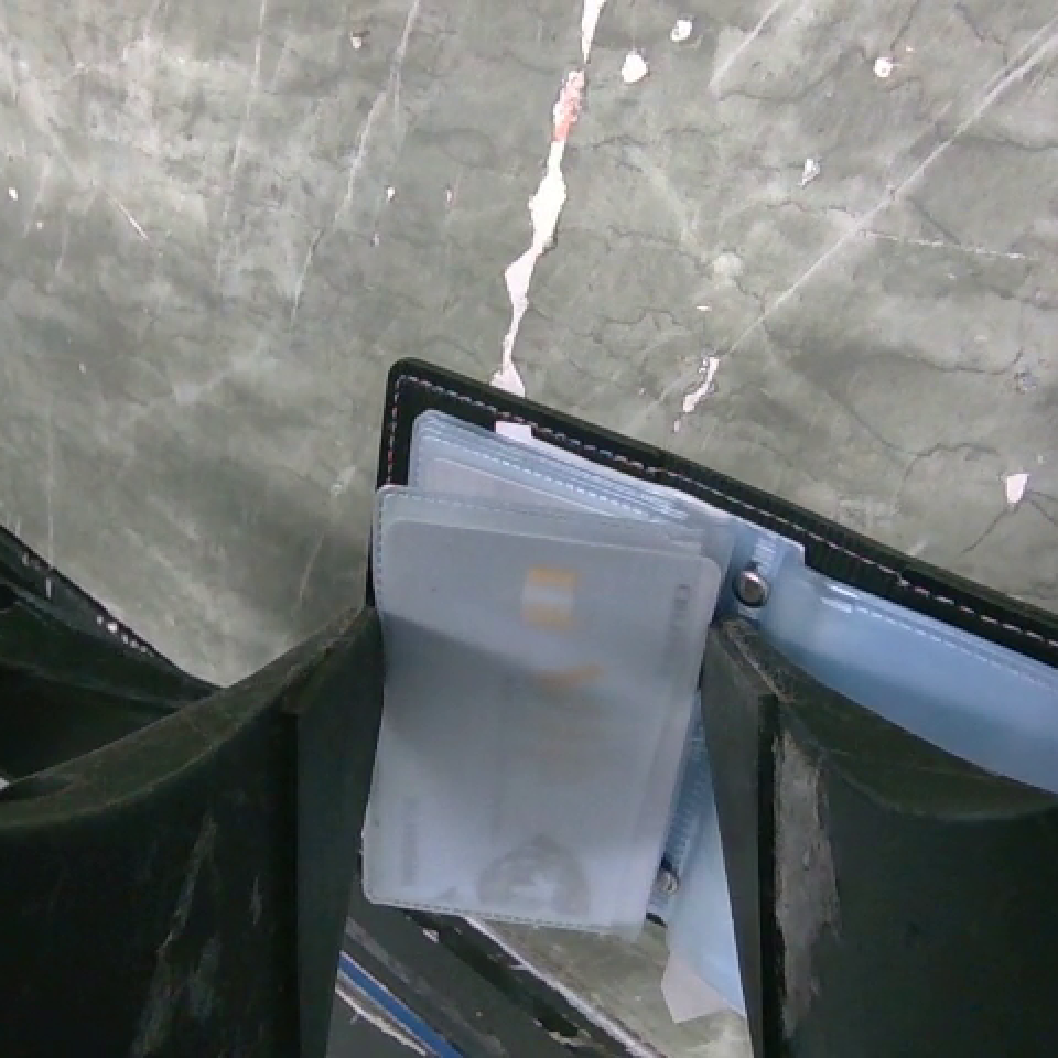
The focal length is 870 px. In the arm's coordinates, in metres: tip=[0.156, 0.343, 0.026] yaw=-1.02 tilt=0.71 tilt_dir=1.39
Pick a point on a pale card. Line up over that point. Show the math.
Pale card: pixel (554, 739)
Spot straight below the gripper: (562, 620)
Error right in the image: about 0.001 m
Error up in the image: about -0.023 m
Image right, in the arm's axes = (cos(yaw), sin(yaw)) = (cos(-1.02), sin(-1.02)) = (0.523, -0.852)
Image up, in the arm's axes = (-sin(yaw), cos(yaw)) = (0.852, 0.523)
Move = error right * image right + error up * image up = 0.001 * (0.523, -0.852) + (-0.023) * (0.852, 0.523) = (-0.019, -0.013) m
New position = tip + move = (0.156, 0.343) + (-0.019, -0.013) = (0.137, 0.330) m
Length of the move = sqrt((-0.019)^2 + (-0.013)^2) = 0.023 m
Lined up to begin with (within 0.02 m)? 0.023 >= 0.02, so no
